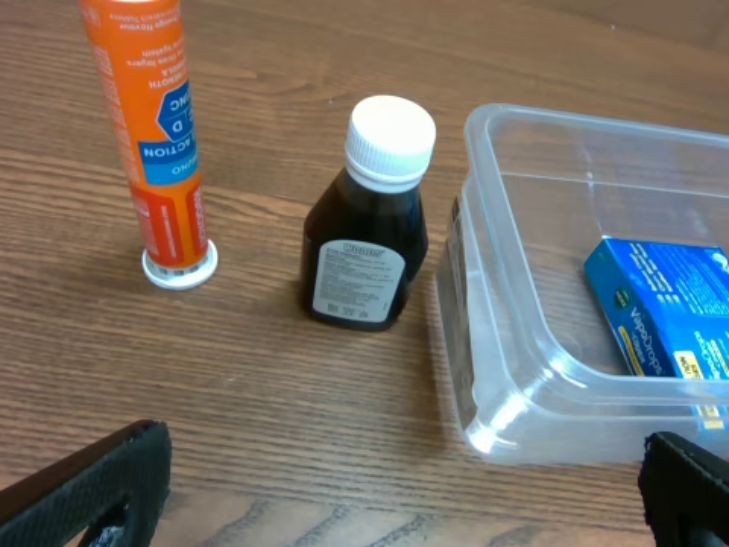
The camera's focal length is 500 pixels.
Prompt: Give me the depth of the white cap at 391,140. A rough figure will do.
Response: Roughly 16 cm.

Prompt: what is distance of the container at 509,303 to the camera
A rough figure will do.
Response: Roughly 15 cm.

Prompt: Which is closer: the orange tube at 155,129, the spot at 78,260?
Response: The orange tube at 155,129.

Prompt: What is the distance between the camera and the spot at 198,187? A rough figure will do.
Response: Roughly 21 cm.

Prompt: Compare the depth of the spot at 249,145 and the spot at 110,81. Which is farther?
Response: The spot at 249,145.

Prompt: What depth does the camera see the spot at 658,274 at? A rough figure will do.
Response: Roughly 25 cm.

